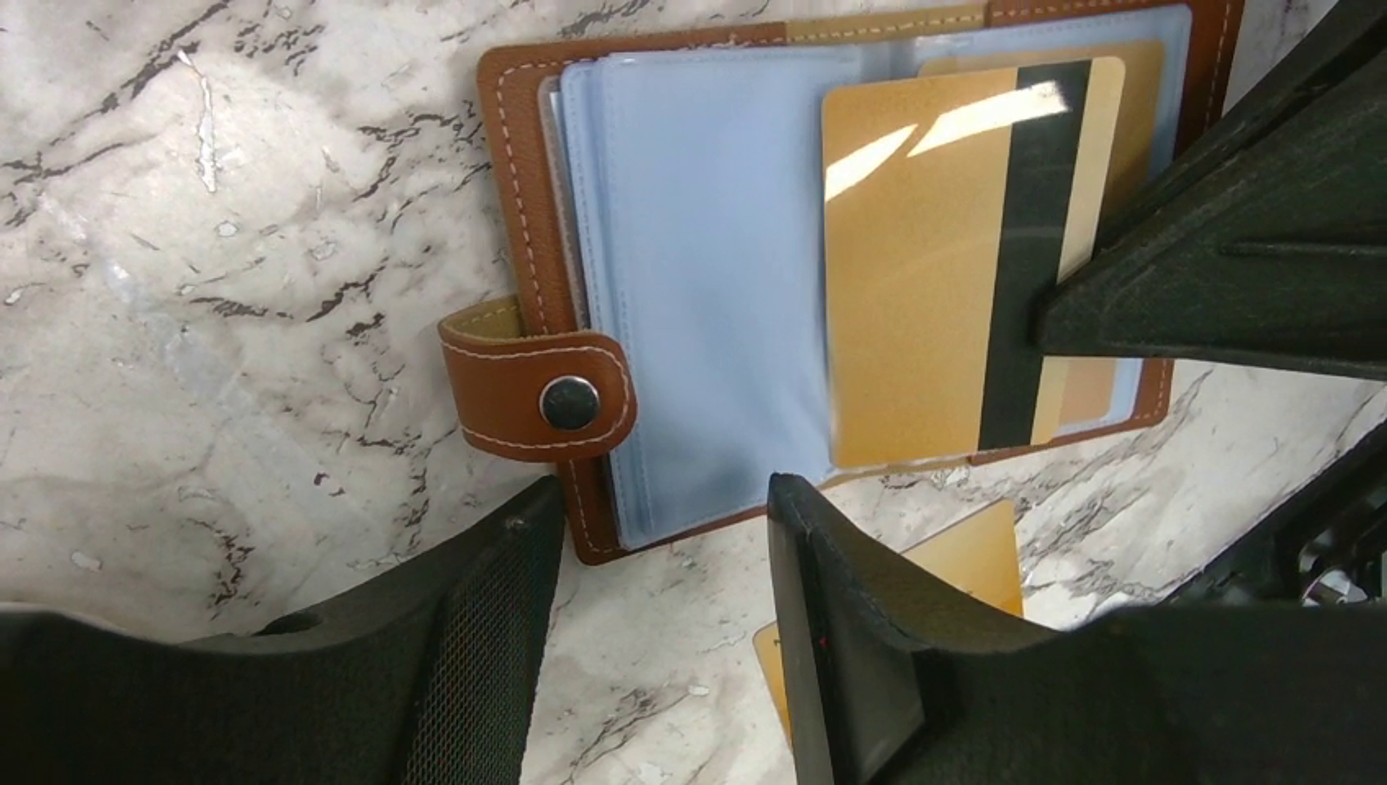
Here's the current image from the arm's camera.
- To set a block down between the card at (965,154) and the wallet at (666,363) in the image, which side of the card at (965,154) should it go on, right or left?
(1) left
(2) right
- 1
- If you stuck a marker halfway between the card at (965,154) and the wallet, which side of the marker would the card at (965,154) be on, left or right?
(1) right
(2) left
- 1
